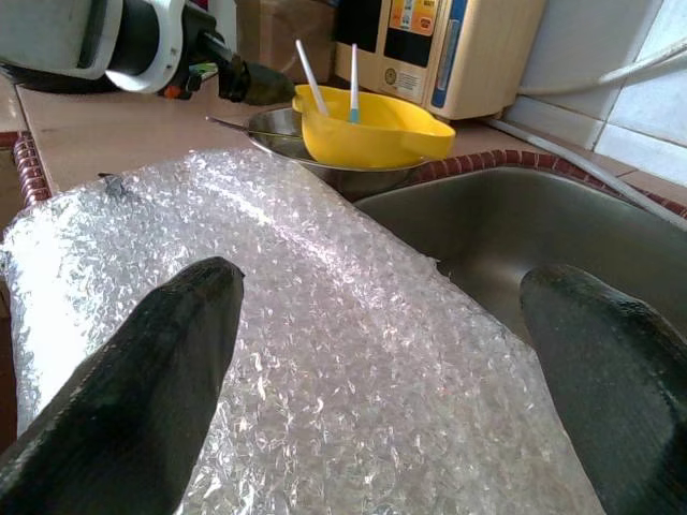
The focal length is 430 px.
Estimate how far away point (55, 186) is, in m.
0.309
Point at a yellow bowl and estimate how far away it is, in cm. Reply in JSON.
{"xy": [397, 134], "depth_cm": 31.0}
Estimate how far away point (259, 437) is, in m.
0.140
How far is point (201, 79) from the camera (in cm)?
28.1
